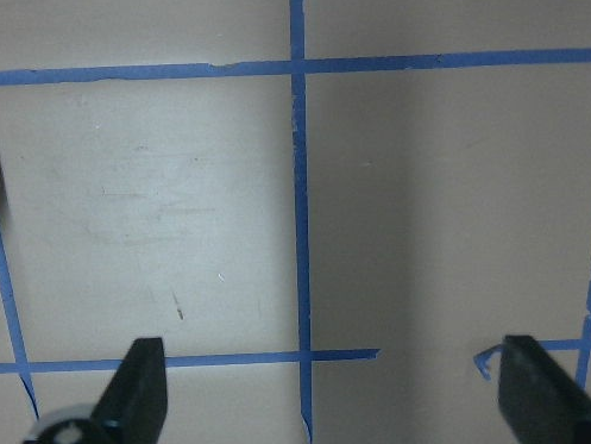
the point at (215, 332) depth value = 465 mm
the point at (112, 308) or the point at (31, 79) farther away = The point at (112, 308)
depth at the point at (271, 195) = 428 mm
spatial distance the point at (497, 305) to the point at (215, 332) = 235 mm
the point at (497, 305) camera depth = 463 mm
